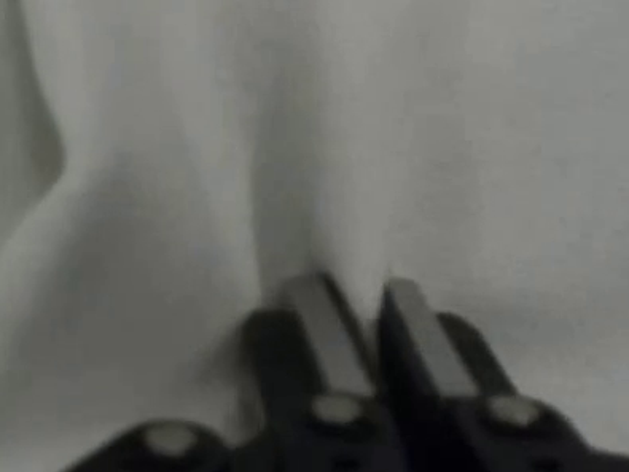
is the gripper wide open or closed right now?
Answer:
nearly closed
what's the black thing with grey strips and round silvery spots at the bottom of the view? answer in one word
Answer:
gripper
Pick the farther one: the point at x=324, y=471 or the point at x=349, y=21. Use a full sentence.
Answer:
When the point at x=324, y=471 and the point at x=349, y=21 are compared by camera distance, the farther is the point at x=349, y=21.
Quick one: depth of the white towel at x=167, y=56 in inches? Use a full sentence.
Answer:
Looking through the camera, the white towel at x=167, y=56 is about 6.3 in away.
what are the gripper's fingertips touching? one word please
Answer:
fabric
